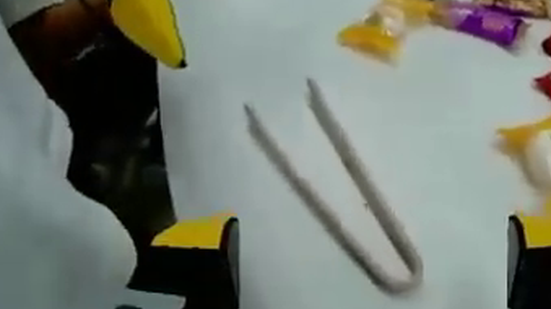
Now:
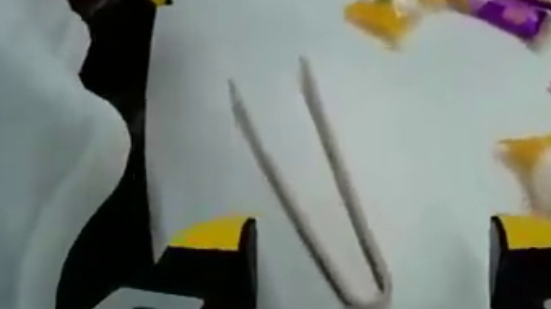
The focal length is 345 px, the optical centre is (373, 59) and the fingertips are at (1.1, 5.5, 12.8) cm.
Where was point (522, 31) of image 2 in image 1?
[501, 38]
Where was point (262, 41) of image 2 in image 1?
[267, 69]
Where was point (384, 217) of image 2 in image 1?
[404, 205]
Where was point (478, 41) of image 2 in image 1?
[463, 51]
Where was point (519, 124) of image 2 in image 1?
[508, 115]
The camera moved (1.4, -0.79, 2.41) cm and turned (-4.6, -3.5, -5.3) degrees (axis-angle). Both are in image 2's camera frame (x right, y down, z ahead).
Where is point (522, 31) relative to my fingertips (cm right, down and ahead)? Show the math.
In image 1: (501, 38)
Lens distortion: small
Without the rotation = (501, 38) rotated by (4.6, 3.5, 5.3) degrees = (529, 22)
Parallax in y = 22 - 31 = -9 px, too small to triangulate
Depth by eye ≈ 23.5 cm
Right of the camera ≈ 10.9 cm
Down from the camera ≈ -2.0 cm
Offset = (right, down, depth) - fingertips = (10.9, -2.0, 23.5) - (1.1, 5.5, 12.8) = (9.8, -7.5, 10.7) cm
Is that point where the fingertips would close? no
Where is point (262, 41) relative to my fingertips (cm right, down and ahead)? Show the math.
In image 1: (267, 69)
Lens distortion: small
Without the rotation = (267, 69) rotated by (4.6, 3.5, 5.3) degrees = (290, 33)
Parallax in x = 290 - 262 = 28 px
Pixels from centre = 290 - 373 = -83 px
Depth = (focal length × move right - pixels from centre × move ahead) / parallax = (345 × 1.4 - (-83) × 2.41) / 28 = (483 - (-200.03)) / 28 = 683.03 / 28 = 24.4 cm
Right of the camera ≈ -8.2 cm
Down from the camera ≈ -1.3 cm
Offset = (right, down, depth) - fingertips = (-8.2, -1.3, 24.4) - (1.1, 5.5, 12.8) = (-9.3, -6.8, 11.6) cm
Is that point where the fingertips would close? no
